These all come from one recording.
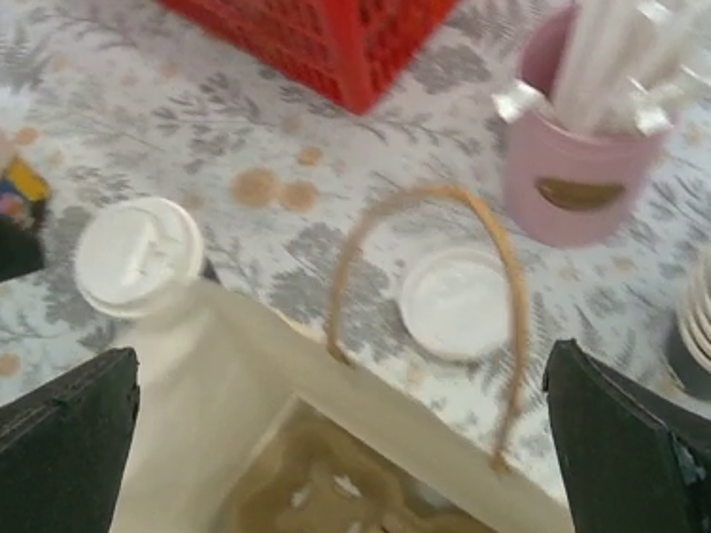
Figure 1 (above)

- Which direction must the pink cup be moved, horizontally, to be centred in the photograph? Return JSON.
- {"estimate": "left"}
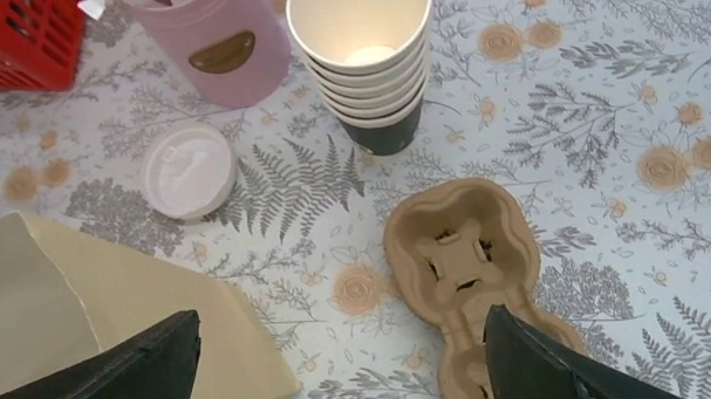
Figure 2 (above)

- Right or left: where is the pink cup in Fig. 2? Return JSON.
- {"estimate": "left"}
